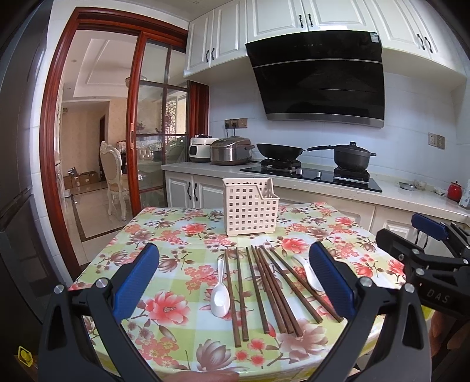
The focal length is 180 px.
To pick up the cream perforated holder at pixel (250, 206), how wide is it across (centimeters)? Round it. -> about 15 centimeters
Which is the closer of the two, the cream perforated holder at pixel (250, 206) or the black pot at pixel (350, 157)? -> the cream perforated holder
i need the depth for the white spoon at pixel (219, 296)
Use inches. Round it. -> about 10 inches
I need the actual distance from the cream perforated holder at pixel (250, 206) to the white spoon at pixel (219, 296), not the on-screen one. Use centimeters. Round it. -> about 26 centimeters
